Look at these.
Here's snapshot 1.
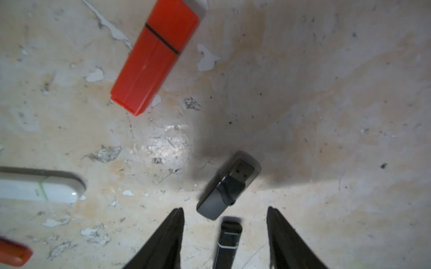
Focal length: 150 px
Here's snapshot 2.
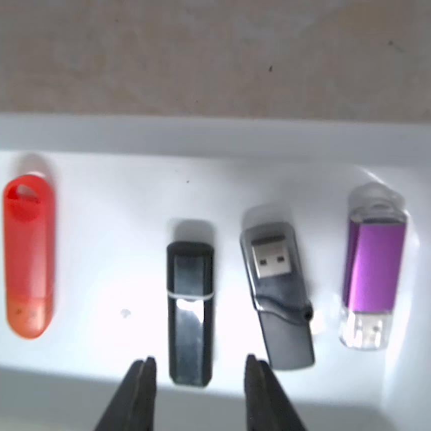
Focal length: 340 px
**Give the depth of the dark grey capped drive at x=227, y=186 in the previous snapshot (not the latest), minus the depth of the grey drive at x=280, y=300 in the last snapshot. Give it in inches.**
-0.9

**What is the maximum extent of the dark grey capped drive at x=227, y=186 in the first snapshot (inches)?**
2.2

